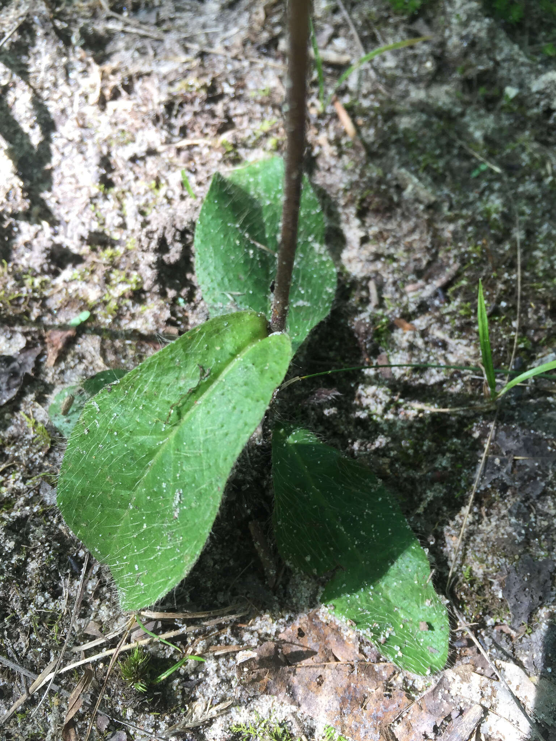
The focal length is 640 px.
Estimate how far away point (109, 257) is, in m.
0.204
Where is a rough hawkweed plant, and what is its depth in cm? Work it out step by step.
Position in the image: (221, 405)
Edges: (294, 5), (392, 659)
Span in pixels = √((392 - 294)² + (659 - 5)²) = 661 px
Actual span ≈ 16.4 cm
Distance from the camera = focal length × actual span / span in pixels = 640 × 16.4 / 661 = 15.9 cm
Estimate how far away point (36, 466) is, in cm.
18.2
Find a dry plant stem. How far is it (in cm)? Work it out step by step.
Position in the image: (497, 411)
Edges: (449, 586), (517, 215)
Span in pixels = √((517 - 449)² + (586 - 215)²) = 377 px
Actual span ≈ 10.8 cm
Distance from the camera = focal length × actual span / span in pixels = 640 × 10.8 / 377 = 18.3 cm
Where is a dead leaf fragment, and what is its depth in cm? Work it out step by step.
Position in the image: (75, 704)
Edges: (64, 740), (88, 667)
Span in pixels = √((88 - 64)² + (740 - 667)²) = 77 px
Actual span ≈ 1.9 cm
Distance from the camera = focal length × actual span / span in pixels = 640 × 1.9 / 77 = 15.8 cm
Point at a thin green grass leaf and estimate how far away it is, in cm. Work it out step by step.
Position in the image: (485, 341)
Edges: (480, 280), (491, 394)
Span in pixels = √((491 - 480)² + (394 - 280)²) = 115 px
Actual span ≈ 3.2 cm
Distance from the camera = focal length × actual span / span in pixels = 640 × 3.2 / 115 = 17.8 cm
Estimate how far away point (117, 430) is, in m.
0.156
